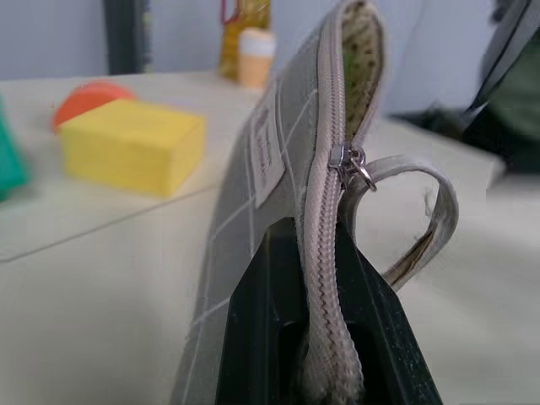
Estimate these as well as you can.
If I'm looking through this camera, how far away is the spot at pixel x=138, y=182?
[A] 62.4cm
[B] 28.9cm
[B]

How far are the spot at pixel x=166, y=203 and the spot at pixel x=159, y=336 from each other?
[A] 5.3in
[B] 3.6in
[A]

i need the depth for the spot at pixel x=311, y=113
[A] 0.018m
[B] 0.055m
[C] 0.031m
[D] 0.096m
[D]

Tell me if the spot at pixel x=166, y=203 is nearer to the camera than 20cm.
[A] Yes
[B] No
[B]

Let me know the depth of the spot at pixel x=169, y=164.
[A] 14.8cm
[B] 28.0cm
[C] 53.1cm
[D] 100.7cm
[B]

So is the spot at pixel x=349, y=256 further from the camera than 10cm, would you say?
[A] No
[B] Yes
[A]

